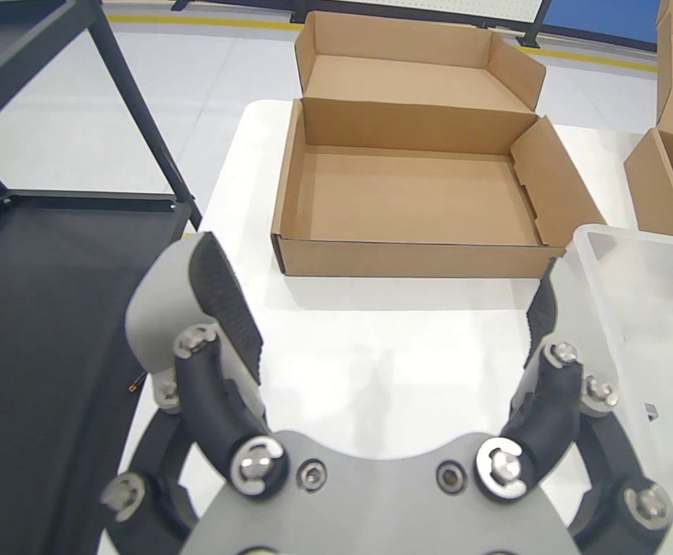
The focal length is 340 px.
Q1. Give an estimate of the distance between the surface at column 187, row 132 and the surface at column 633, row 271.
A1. I'd say 141.7 cm.

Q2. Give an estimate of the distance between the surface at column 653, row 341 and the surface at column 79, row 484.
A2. I'd say 62.6 cm.

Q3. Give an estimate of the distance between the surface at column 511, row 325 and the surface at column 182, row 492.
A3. I'd say 31.4 cm.

